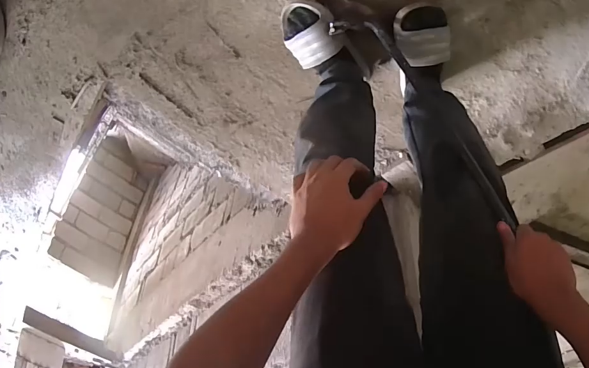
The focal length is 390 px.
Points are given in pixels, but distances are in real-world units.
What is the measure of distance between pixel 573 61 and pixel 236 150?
92.6cm

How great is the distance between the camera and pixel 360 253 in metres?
0.475

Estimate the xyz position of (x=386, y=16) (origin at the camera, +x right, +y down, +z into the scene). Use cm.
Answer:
(17.3, -37.2, 79.1)

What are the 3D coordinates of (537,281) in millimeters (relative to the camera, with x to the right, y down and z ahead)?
(277, 108, 380)

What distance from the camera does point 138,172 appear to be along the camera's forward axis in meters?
4.526

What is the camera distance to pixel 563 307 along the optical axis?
346 mm

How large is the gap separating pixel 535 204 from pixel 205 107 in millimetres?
1068

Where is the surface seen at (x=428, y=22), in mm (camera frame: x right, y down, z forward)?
(253, -350, 746)

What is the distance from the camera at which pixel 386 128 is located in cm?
100.0

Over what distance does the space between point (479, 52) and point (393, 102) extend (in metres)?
0.249

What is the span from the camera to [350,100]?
720 millimetres

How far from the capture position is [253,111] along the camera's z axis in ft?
3.353

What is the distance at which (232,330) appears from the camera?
33.6cm

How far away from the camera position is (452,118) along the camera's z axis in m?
0.618

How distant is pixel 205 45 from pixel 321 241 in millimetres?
666

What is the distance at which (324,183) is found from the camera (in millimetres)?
467
